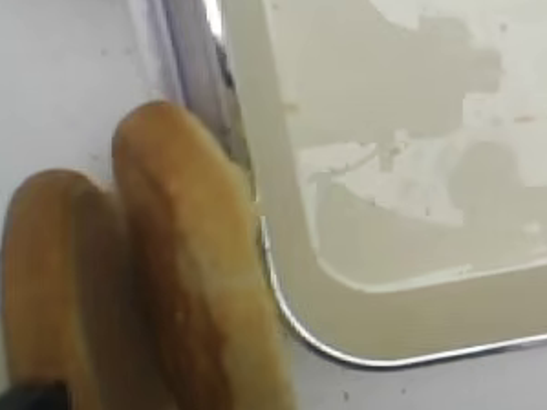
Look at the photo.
How far is the tray seen at (x=531, y=321) from where the picture was taken? Reply in plain English.

Estimated at 21.8 centimetres.

I'd like the distance from the camera to the spot at (x=414, y=108). Reply in plain English.

I'd say 22.3 centimetres.

I'd like to know which is nearer the camera: the spot at (x=26, y=77) or the spot at (x=127, y=392). Reply in plain English.

Looks like the spot at (x=127, y=392).

